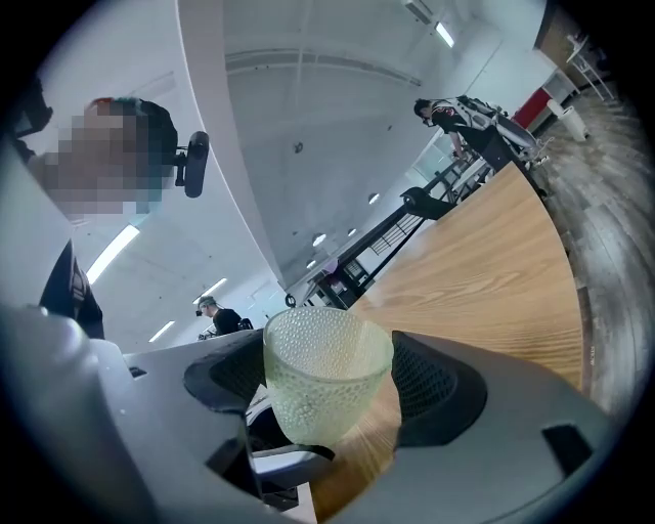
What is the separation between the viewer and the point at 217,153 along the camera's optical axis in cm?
87.3

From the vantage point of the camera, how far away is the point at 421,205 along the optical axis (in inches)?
42.48

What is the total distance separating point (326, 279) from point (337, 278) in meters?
0.071

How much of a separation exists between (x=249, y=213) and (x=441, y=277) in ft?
6.471

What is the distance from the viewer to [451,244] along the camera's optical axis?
1.422ft

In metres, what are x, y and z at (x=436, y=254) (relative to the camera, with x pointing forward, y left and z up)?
(0.481, -0.381, 0.014)

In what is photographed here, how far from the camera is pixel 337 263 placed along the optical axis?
96.0 centimetres

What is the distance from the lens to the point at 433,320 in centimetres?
23.4

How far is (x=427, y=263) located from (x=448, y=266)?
0.147 m

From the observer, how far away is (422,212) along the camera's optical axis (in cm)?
105.2

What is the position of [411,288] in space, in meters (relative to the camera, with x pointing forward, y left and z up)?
(0.424, -0.248, -0.089)

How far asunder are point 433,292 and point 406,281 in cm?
19.4

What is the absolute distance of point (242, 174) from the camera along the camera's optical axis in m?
1.206

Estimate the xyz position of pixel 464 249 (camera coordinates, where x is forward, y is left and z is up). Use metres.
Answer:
(0.338, -0.366, 0.025)

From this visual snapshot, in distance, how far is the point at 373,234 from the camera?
1143mm

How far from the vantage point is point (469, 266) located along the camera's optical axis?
0.865 feet
